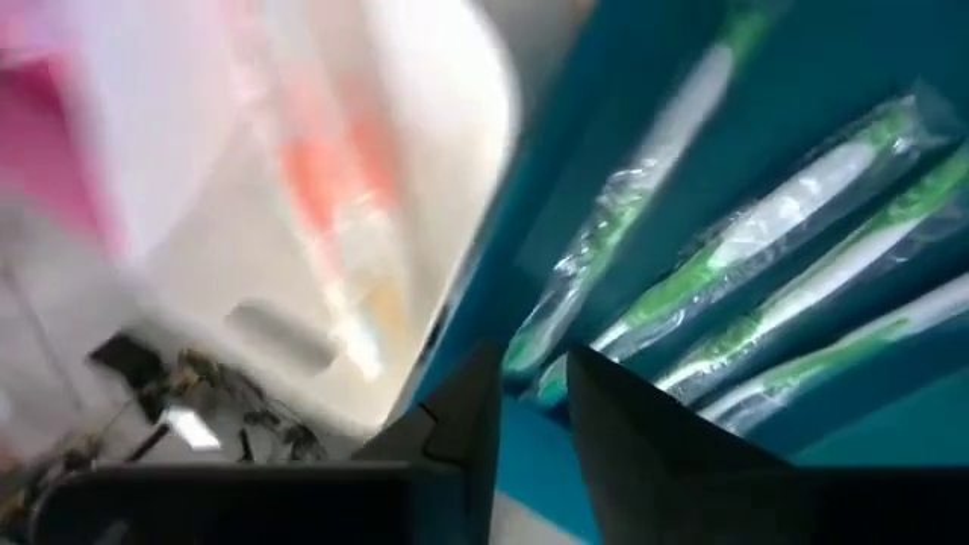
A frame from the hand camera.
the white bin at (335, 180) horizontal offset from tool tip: Left: 7.3 centimeters
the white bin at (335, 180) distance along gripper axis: 10.4 centimeters
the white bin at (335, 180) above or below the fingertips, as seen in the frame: Above
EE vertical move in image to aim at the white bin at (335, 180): Up
